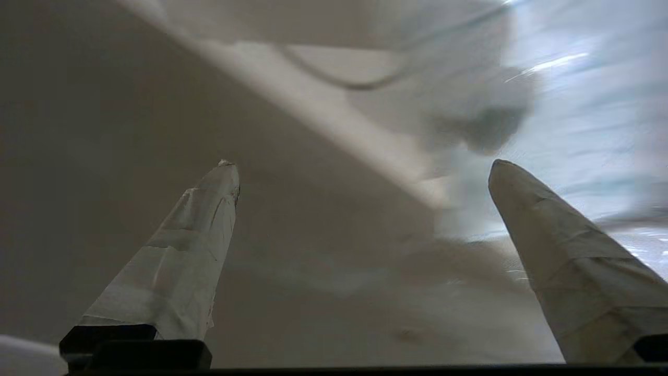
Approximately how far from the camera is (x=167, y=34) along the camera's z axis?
0.595 feet

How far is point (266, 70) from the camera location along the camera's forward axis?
0.636 ft

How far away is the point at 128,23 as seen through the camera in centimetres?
17.7

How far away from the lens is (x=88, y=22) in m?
0.17

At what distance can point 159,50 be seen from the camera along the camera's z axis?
0.18m

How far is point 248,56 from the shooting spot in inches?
7.49

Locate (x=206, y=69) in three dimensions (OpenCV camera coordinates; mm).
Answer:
(-72, -69, 191)

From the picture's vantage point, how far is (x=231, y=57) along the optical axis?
0.625 feet

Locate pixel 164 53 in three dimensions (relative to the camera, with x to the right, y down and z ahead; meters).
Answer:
(-0.093, -0.076, 0.185)

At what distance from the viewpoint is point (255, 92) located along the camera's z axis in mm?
196

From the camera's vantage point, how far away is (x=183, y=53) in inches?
7.32

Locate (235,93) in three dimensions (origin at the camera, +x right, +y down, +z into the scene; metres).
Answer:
(-0.057, -0.057, 0.196)
